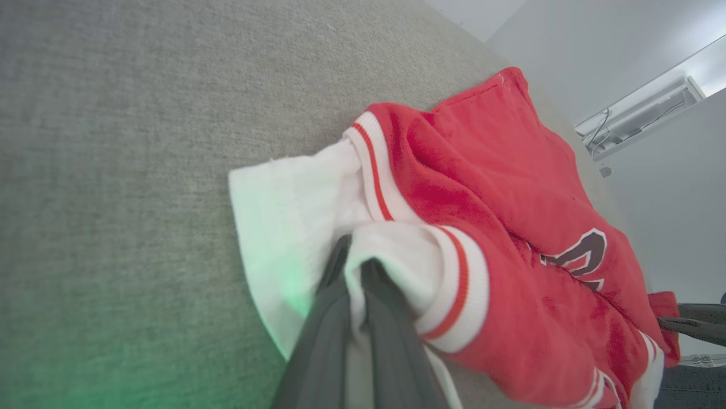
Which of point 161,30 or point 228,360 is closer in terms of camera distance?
point 228,360

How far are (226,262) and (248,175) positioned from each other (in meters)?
0.026

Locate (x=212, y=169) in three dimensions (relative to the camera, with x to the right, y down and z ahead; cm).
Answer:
(-4.5, -0.8, 8.4)

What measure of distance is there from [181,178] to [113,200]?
0.016 metres

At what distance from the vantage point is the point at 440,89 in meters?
0.191

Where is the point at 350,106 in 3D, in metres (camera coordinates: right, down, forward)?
(-0.005, -0.043, 0.130)

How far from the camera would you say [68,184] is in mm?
64

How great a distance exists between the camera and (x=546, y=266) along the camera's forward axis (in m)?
0.173

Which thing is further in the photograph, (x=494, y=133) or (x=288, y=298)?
(x=494, y=133)

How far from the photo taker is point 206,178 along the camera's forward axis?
0.269 feet

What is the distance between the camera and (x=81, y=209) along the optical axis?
6.4 centimetres

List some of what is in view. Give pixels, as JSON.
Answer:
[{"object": "white sleeve", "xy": [294, 216]}]

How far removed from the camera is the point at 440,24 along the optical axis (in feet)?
0.817

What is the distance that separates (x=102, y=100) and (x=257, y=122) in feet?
0.142

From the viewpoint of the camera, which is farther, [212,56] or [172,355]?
[212,56]

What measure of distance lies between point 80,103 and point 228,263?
2.35 inches

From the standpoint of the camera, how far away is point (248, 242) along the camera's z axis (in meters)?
0.077

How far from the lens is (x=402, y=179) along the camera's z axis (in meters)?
0.110
